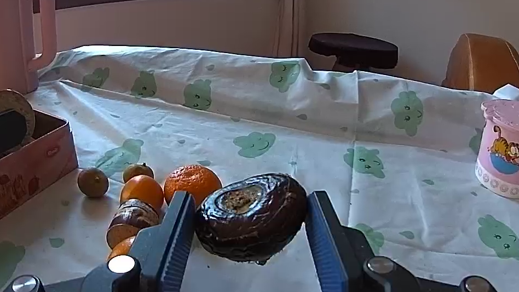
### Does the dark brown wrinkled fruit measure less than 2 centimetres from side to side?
nope

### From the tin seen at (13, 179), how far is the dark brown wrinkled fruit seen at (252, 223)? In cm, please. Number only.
23.8

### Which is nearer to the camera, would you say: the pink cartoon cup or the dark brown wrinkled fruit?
dark brown wrinkled fruit

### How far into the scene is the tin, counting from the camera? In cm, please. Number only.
23.2

